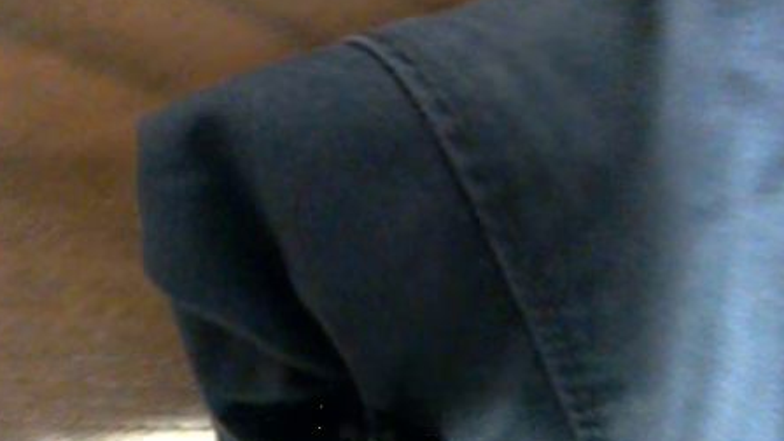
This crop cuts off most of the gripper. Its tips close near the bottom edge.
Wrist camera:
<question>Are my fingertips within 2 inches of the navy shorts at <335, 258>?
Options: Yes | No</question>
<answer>Yes</answer>
